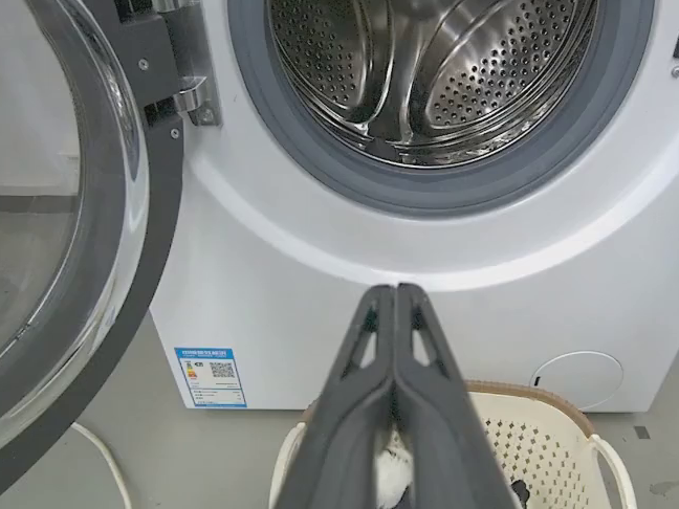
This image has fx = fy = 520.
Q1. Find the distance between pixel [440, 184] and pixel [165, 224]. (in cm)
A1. 25.0 centimetres.

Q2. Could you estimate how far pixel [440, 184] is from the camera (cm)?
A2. 49.5 centimetres.

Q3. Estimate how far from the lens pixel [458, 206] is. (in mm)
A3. 491 millimetres.

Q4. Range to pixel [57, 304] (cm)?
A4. 36.5 centimetres.

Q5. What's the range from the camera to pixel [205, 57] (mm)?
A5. 437 millimetres.

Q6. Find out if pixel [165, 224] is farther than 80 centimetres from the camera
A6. No.

